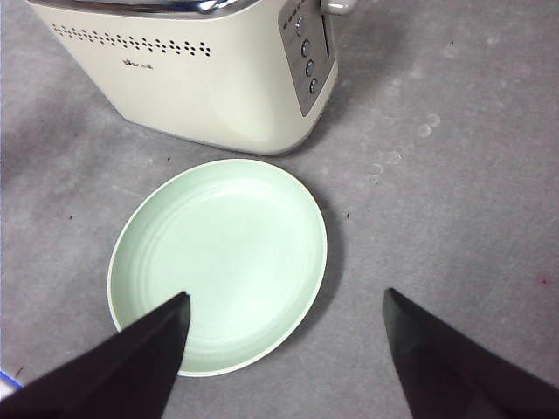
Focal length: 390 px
in my own camera frame should I move up or down so I'm pointing straight at the toaster located at (x=236, y=74) Answer: Up.
How far apart are the jaw tips and the plate located at (x=231, y=233)? Answer: ~25.9 cm.
From the wrist camera view, is the toaster located at (x=236, y=74) on the gripper's left side? Answer: Yes.
What is the forward (approach-axis) distance from the jaw tips to the toaster located at (x=236, y=74)? Answer: ~21.7 cm.
